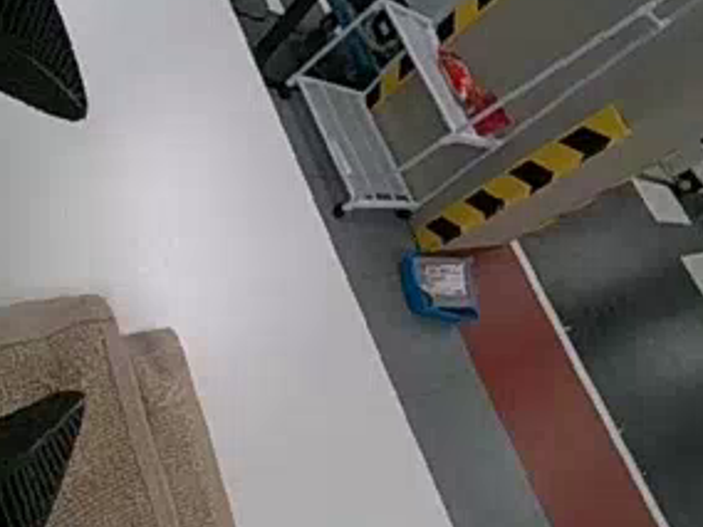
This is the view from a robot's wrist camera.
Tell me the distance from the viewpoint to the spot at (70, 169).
About 26.5 centimetres from the camera.
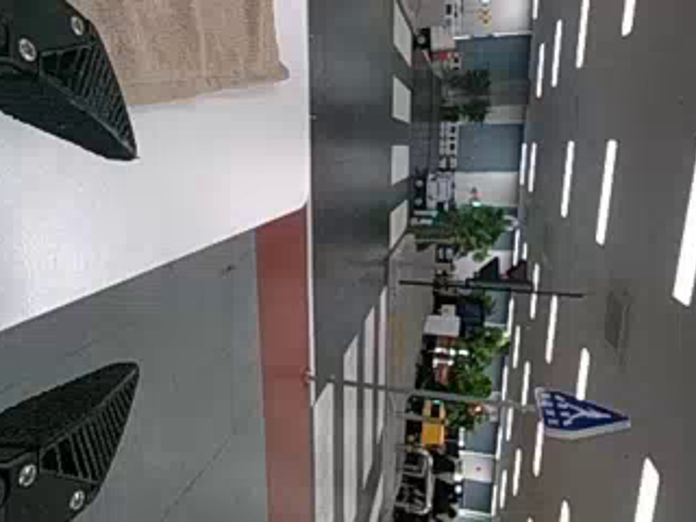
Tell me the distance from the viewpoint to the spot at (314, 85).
About 324.5 centimetres from the camera.
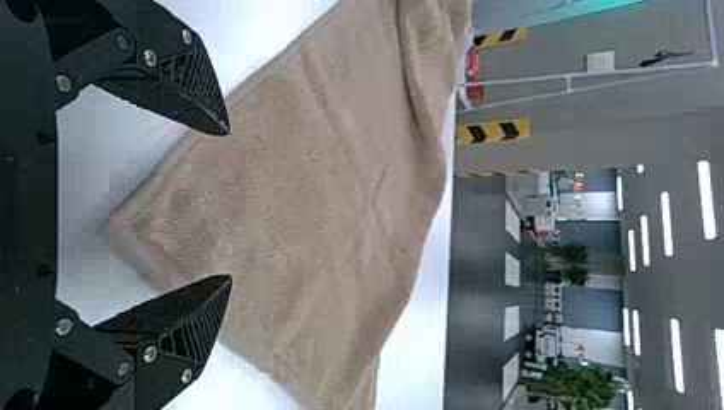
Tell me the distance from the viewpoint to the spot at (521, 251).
About 867.6 centimetres from the camera.
